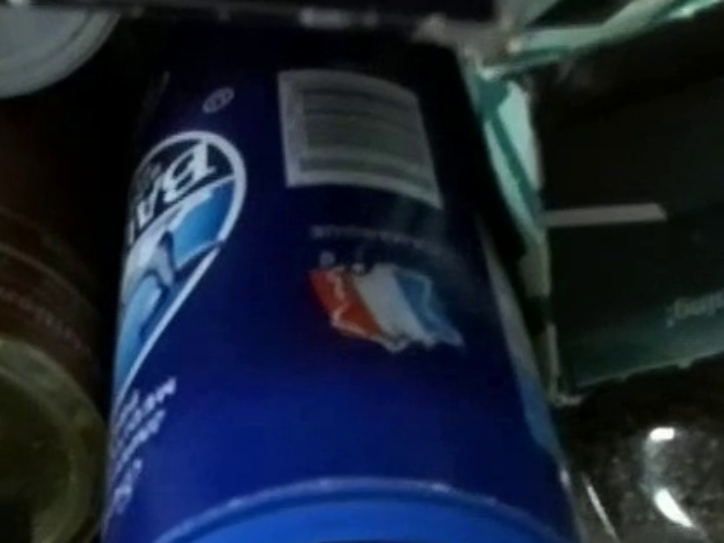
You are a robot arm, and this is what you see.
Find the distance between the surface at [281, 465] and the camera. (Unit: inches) 6.6 in
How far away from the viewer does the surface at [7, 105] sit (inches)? 10.9 in
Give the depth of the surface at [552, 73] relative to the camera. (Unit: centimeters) 24.8 cm
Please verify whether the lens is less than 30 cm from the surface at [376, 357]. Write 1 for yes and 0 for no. 1
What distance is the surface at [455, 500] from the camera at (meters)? 0.165 m
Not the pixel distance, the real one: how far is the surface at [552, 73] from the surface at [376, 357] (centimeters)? 8.7 cm
